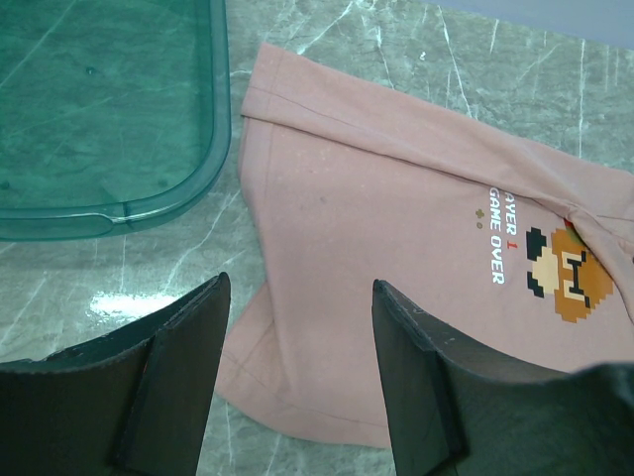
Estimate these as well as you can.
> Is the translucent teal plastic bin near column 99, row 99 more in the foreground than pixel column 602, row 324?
Yes
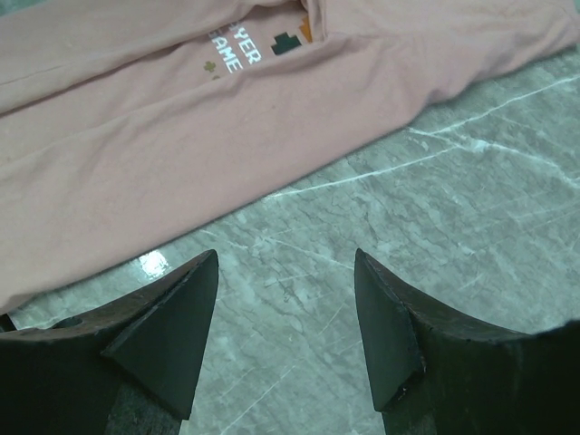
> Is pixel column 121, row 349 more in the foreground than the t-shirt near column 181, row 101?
Yes
